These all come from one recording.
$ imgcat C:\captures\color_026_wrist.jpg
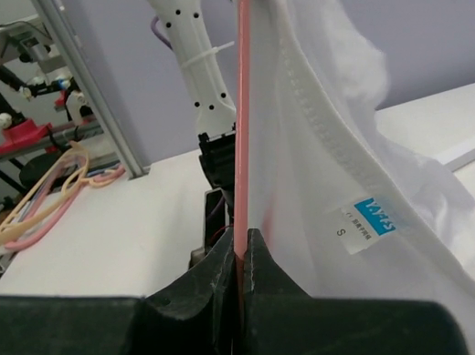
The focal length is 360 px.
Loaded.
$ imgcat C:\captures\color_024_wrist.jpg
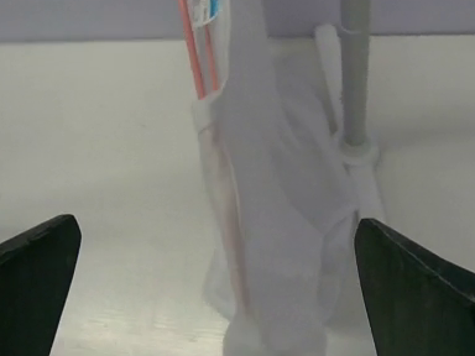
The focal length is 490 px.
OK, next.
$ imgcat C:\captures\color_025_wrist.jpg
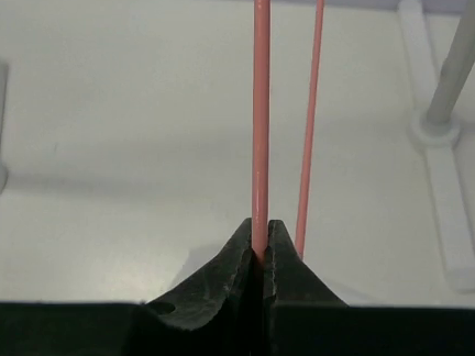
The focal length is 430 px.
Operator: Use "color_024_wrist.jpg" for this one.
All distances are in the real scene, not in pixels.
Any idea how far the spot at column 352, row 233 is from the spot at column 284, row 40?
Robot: 295 mm.
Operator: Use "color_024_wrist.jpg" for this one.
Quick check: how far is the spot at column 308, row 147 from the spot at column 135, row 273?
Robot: 268 mm.
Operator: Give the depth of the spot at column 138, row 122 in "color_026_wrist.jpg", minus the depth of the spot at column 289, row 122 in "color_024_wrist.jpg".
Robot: 157 mm.
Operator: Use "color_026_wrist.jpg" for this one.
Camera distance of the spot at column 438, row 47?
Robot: 709 mm.
